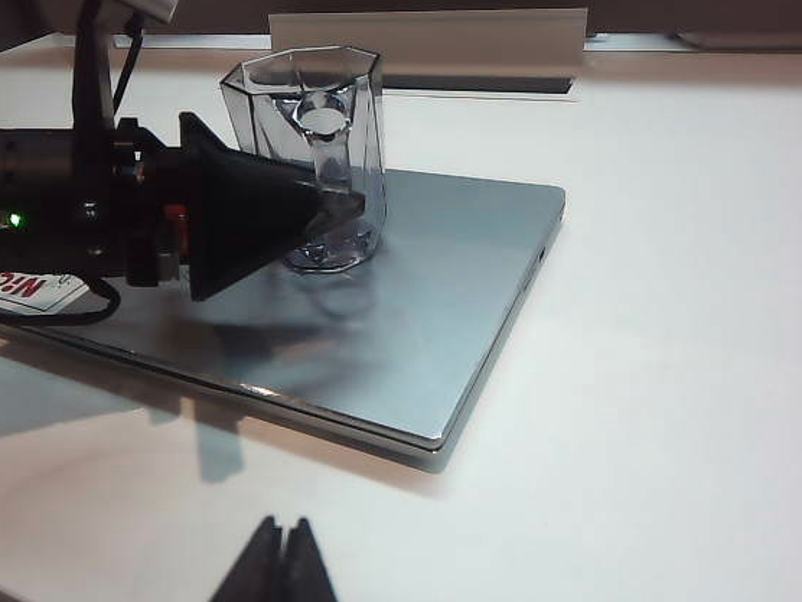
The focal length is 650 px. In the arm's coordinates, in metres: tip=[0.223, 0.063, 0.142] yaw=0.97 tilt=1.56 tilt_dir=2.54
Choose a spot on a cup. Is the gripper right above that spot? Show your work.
Cup: pixel (312, 146)
Spot straight below the gripper: below the image
Gap right in the image ~ -0.014 m
Gap up in the image ~ 0.228 m
Image right, in the arm's axes = (cos(yaw), sin(yaw)) = (cos(0.97), sin(0.97)) = (0.565, 0.825)
Image up, in the arm's axes = (-sin(yaw), cos(yaw)) = (-0.825, 0.565)
Move = gap right * image right + gap up * image up = -0.014 * (0.565, 0.825) + 0.228 * (-0.825, 0.565) = (-0.196, 0.117) m
Target = tip + move = (0.223, 0.063) + (-0.196, 0.117) = (0.027, 0.180) m
Distance to move = sqrt((-0.196)**2 + 0.117**2) = 0.228 m
Lined up (within 0.02 m)? 0.228 >= 0.02, so no
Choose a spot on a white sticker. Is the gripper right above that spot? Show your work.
White sticker: pixel (22, 288)
Spot straight below the gripper: below the image
Gap right in the image ~ -0.197 m
Gap up in the image ~ 0.263 m
Image right, in the arm's axes = (cos(yaw), sin(yaw)) = (cos(0.97), sin(0.97)) = (0.565, 0.825)
Image up, in the arm's axes = (-sin(yaw), cos(yaw)) = (-0.825, 0.565)
Move = gap right * image right + gap up * image up = -0.197 * (0.565, 0.825) + 0.263 * (-0.825, 0.565) = (-0.328, -0.014) m
Target = tip + move = (0.223, 0.063) + (-0.328, -0.014) = (-0.105, 0.049) m
Distance to move = sqrt((-0.328)**2 + (-0.014)**2) = 0.328 m
Lined up (within 0.02 m)? 0.328 >= 0.02, so no
